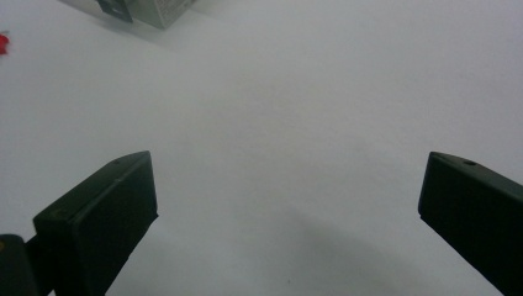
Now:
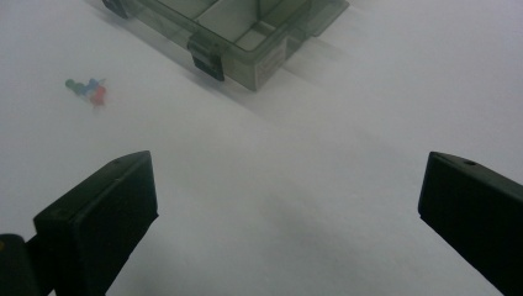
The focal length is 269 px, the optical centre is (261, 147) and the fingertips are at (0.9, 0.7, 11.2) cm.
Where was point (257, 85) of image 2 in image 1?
[163, 22]
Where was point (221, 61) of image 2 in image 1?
[125, 1]
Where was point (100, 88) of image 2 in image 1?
[2, 38]
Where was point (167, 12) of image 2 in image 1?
out of view
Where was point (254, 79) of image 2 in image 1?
[158, 15]
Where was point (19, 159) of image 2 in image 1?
out of view
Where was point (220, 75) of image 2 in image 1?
[127, 17]
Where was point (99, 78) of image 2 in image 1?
[2, 30]
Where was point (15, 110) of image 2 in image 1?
out of view
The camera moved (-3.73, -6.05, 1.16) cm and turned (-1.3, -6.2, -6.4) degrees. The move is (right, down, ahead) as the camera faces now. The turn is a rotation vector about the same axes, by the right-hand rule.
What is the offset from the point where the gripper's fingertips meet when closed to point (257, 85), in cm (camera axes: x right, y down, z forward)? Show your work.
Match in image 1: (163, 22)
Lens distortion: small
With the camera's turn undone = (163, 22) rotated by (1.3, 6.2, 6.4) degrees = (208, 10)
Parallax in y = 10 - 85 = -75 px
Pixels from centre = 10 - 147 = -137 px
Depth = (focal length × move down - pixels from centre × move ahead) / parallax = (269 × (-6.05) - (-137) × 1.16) / (-75) = (-1627.45 - (-158.92)) / (-75) = -1468.53 / (-75) = 19.6 cm
Right of the camera = (x - centre x) × depth / focal length = (257 - 261) × 19.6 / 269 = -0.3 cm
Down from the camera = (y - centre y) × depth / focal length = (85 - 147) × 19.6 / 269 = -4.5 cm
Offset = (right, down, depth) - fingertips = (-0.3, -4.5, 19.6) - (0.9, 0.7, 11.2) = (-1.2, -5.2, 8.4) cm
Between the fingers? no
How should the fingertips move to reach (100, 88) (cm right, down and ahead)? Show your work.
Match in image 1: (2, 38)
Lens distortion: small
With the camera's turn undone = (2, 38) rotated by (1.3, 6.2, 6.4) degrees = (63, 16)
Parallax in y = 16 - 88 = -72 px
Pixels from centre = 16 - 147 = -131 px
Depth = (focal length × move down - pixels from centre × move ahead) / parallax = (269 × (-6.05) - (-131) × 1.16) / (-72) = (-1627.45 - (-151.96)) / (-72) = -1475.49 / (-72) = 20.5 cm
Right of the camera = (x - centre x) × depth / focal length = (100 - 261) × 20.5 / 269 = -12.3 cm
Down from the camera = (y - centre y) × depth / focal length = (88 - 147) × 20.5 / 269 = -4.5 cm
Offset = (right, down, depth) - fingertips = (-12.3, -4.5, 20.5) - (0.9, 0.7, 11.2) = (-13.2, -5.2, 9.3) cm
Between the fingers? no
